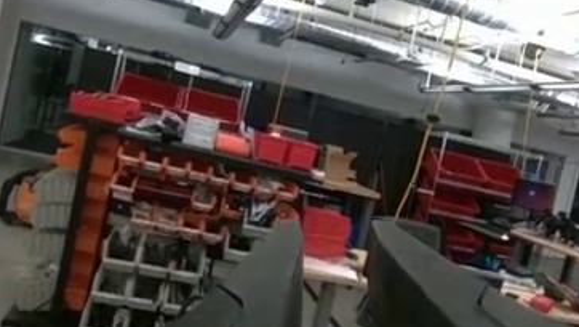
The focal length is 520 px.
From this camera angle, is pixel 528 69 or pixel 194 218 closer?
pixel 194 218

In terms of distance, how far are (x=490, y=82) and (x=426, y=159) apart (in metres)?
1.040

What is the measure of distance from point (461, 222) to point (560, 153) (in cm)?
126.5

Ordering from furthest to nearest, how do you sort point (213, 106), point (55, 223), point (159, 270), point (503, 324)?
1. point (213, 106)
2. point (55, 223)
3. point (159, 270)
4. point (503, 324)

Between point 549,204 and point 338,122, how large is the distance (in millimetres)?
2139

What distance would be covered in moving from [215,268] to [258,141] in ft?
2.053

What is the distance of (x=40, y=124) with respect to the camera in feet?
17.216

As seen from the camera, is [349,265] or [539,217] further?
[539,217]

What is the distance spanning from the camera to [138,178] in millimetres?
2373

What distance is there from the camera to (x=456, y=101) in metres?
5.478

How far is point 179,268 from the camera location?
7.705ft

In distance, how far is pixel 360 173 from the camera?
5.270 meters

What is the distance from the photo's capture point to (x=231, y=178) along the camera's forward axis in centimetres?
234.9

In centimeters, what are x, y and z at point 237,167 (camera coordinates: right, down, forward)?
(-23.6, 1.7, 235.3)

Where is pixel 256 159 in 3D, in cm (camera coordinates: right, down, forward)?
(-15.0, -1.9, 236.2)

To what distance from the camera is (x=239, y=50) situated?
5248 millimetres

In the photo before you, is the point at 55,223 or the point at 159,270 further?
the point at 55,223

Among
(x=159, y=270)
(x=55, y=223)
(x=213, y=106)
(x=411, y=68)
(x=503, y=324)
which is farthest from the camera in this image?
(x=411, y=68)

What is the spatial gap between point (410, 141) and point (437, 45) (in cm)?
100.2

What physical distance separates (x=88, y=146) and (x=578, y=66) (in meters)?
4.711

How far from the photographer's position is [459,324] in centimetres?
6.5

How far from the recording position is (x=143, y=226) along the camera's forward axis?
2324 mm

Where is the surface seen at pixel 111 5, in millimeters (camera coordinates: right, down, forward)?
(-1783, -1575, 5108)
